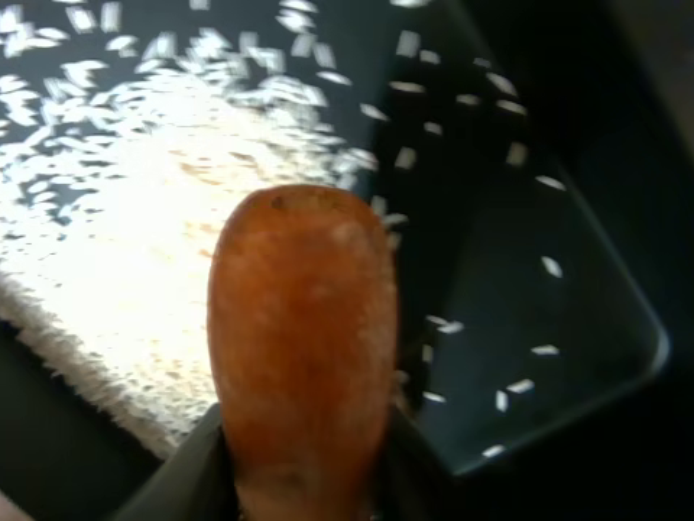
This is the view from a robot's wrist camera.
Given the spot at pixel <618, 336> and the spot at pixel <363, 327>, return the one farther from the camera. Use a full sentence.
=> Between the spot at pixel <618, 336> and the spot at pixel <363, 327>, the greater distance from the camera belongs to the spot at pixel <618, 336>.
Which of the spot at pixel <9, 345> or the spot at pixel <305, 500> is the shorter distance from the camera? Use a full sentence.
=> In the comparison between the spot at pixel <9, 345> and the spot at pixel <305, 500>, the closer to the camera is the spot at pixel <305, 500>.
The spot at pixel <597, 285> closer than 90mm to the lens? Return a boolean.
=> False
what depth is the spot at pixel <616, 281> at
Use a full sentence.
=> The distance between the lens and the spot at pixel <616, 281> is 146mm.
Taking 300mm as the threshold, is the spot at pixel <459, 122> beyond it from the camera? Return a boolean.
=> False
